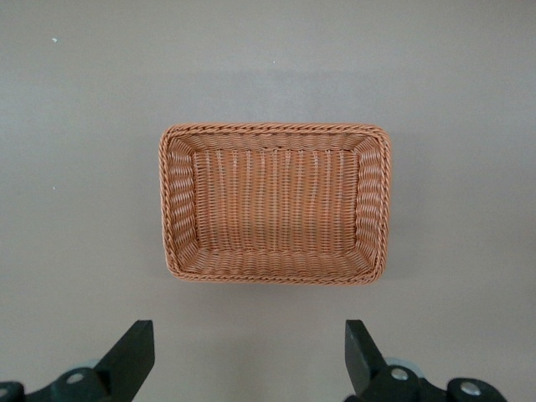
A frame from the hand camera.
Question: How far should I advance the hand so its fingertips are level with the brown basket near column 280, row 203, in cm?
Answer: 38.9

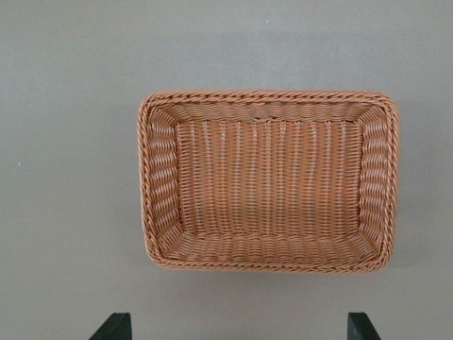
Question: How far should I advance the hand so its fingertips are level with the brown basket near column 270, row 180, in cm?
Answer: 39.0

